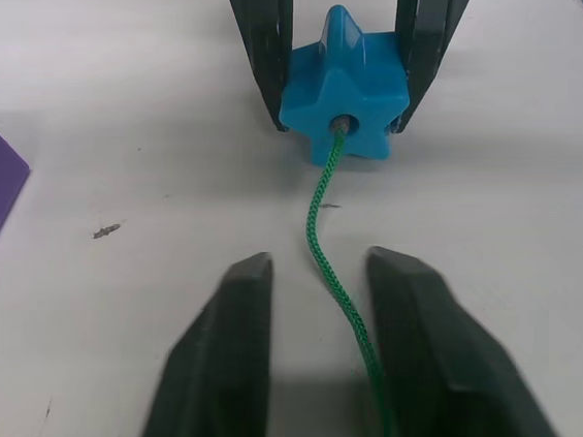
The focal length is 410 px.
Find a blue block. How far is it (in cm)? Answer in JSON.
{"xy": [350, 72], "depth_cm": 9.7}
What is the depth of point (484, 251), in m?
0.10
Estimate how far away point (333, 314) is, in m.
0.10
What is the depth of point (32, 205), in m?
0.12
